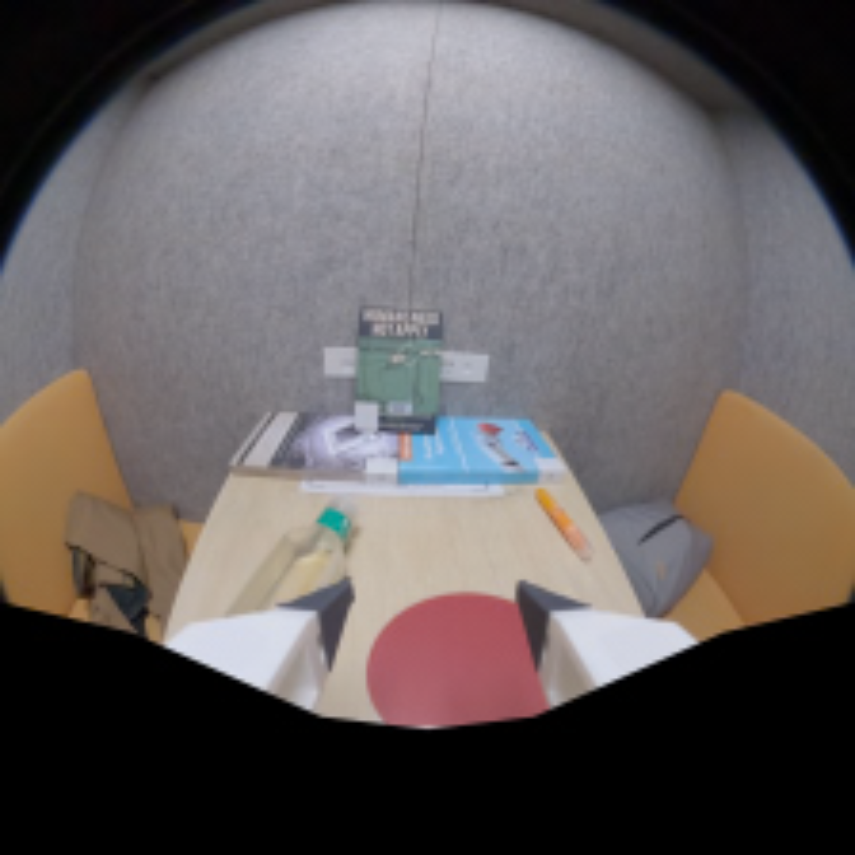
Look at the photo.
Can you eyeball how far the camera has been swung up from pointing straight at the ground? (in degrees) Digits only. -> 64
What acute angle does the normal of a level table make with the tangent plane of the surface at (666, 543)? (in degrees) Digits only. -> 78
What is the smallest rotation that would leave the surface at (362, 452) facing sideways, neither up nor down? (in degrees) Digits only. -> 89
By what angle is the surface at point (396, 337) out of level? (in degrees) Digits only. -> 73
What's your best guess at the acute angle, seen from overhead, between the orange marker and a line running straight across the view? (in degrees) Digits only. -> 74
